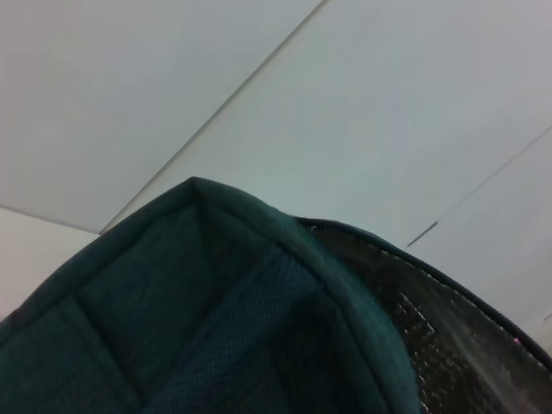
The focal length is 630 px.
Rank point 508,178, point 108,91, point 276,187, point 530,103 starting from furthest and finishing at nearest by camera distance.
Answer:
1. point 508,178
2. point 530,103
3. point 276,187
4. point 108,91

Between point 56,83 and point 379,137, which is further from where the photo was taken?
point 379,137

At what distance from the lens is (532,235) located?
0.878 meters

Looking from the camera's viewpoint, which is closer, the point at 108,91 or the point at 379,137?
the point at 108,91

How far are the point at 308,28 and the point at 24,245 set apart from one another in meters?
0.225

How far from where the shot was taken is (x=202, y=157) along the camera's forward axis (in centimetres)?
43.6

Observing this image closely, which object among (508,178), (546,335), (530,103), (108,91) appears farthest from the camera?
(546,335)

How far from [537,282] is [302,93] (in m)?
0.784

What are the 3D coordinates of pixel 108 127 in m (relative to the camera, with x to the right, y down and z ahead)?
(-0.101, -0.048, 0.376)

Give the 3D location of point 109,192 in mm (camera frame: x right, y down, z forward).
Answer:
(-113, -10, 422)

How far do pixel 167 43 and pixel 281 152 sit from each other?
0.149 metres

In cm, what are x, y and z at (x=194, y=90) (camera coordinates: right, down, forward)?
(-5.0, -7.2, 38.3)

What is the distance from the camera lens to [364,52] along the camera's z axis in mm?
429

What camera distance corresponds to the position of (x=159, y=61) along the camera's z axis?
0.355 metres

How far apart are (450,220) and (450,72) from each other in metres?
0.258

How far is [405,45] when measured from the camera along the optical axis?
44.4cm

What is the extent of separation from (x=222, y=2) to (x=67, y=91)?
98mm

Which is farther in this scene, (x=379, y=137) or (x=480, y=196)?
(x=480, y=196)

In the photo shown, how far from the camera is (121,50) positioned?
1.110ft

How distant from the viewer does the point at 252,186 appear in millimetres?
490

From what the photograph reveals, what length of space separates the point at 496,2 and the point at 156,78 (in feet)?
0.834

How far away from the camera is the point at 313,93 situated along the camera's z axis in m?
0.437

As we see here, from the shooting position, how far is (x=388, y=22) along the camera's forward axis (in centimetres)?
41.8
